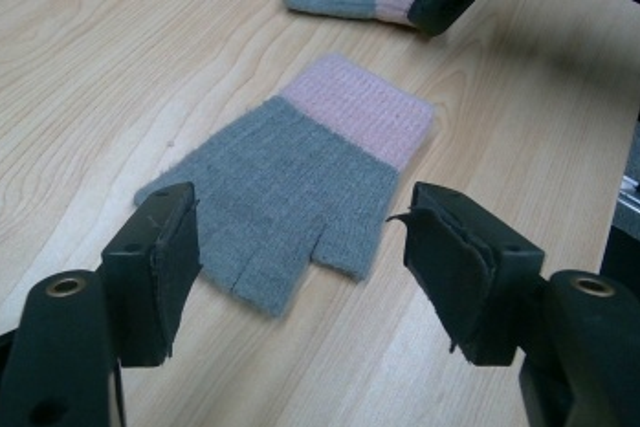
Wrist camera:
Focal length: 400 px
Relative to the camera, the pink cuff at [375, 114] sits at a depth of 22.3cm.
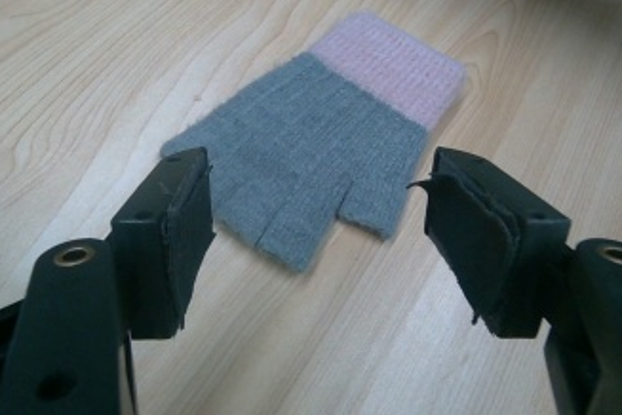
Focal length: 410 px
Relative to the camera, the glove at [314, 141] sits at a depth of 20.8cm.
